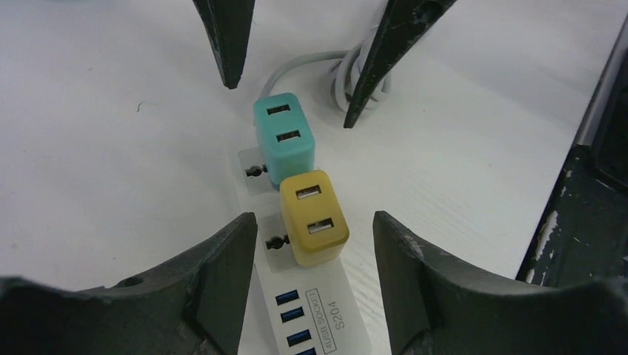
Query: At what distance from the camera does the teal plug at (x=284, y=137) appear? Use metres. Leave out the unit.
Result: 0.17
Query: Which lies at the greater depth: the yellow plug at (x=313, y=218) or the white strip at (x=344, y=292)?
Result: white strip
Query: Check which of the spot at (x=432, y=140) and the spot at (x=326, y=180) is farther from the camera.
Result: spot at (x=432, y=140)
